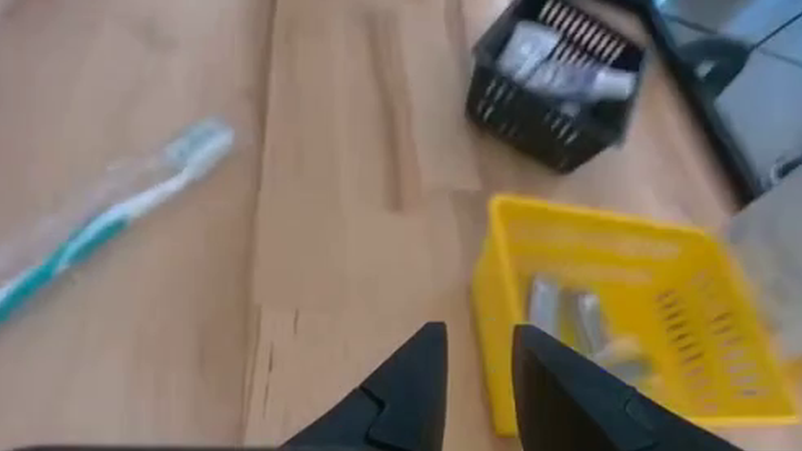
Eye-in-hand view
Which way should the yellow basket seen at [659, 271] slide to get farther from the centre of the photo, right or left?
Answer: Right.
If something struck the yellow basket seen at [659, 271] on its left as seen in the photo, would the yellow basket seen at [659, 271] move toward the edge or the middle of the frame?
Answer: The edge.
